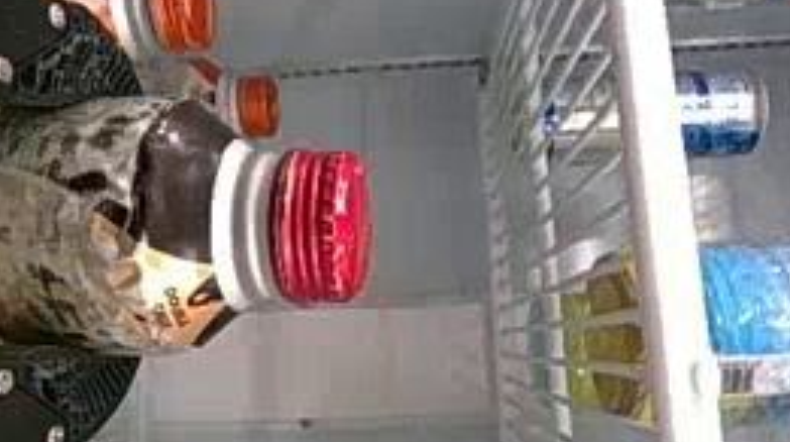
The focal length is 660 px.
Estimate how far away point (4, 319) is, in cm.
15.8
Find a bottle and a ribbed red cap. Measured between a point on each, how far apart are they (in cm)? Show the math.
Bottle: at (95, 225), depth ≈ 14.3 cm
Ribbed red cap: at (322, 219), depth ≈ 15.1 cm
Difference across the image ≈ 4.9 cm
Depth difference = 15.1 − 14.3 = 0.8 cm
Distance = √(difference across the image² + depth difference²) = √(4.9² + 0.8²) = 5.0 cm
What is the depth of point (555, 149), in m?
0.395
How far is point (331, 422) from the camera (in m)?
0.499
